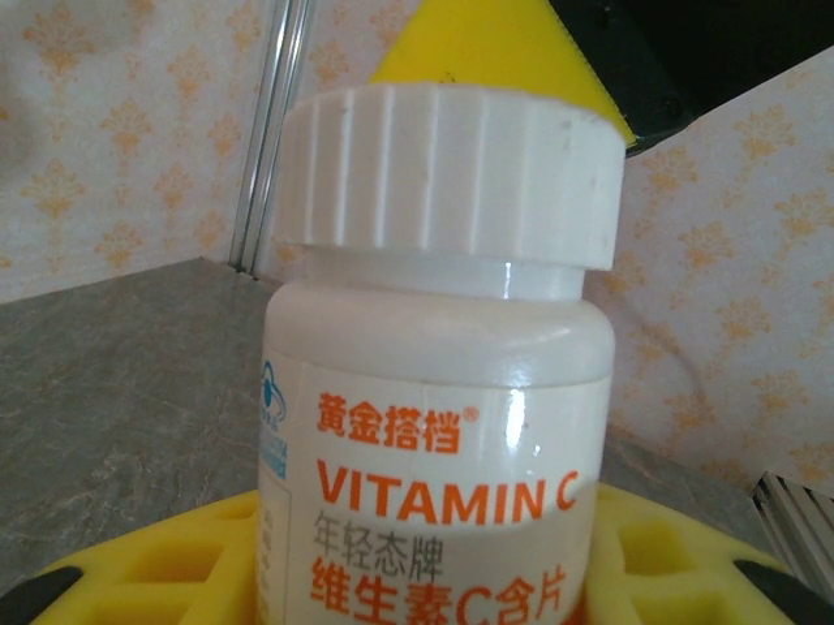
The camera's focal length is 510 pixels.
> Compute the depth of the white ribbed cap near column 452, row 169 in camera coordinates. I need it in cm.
Roughly 4.6 centimeters
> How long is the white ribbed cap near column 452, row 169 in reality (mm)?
Roughly 37 millimeters
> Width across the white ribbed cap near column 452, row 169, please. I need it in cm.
Roughly 1.5 centimeters
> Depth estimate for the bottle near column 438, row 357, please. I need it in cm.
Roughly 4.7 centimeters
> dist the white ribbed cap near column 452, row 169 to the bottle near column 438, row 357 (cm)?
Roughly 1.7 centimeters
